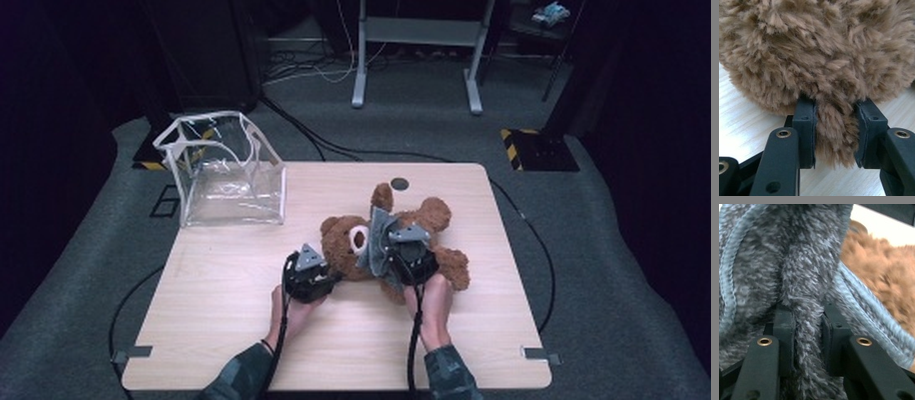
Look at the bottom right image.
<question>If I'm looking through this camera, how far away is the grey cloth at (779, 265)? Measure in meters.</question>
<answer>It's roughly 0.083 meters from the lens.</answer>
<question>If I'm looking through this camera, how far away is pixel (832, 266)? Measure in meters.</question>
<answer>It's roughly 0.087 meters from the lens.</answer>
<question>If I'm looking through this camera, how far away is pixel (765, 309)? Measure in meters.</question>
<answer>It's roughly 0.085 meters from the lens.</answer>
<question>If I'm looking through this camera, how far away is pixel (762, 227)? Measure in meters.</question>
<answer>It's roughly 0.075 meters from the lens.</answer>
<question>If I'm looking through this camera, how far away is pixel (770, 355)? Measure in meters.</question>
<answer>It's roughly 0.060 meters from the lens.</answer>
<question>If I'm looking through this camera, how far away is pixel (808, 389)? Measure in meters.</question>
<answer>It's roughly 0.077 meters from the lens.</answer>
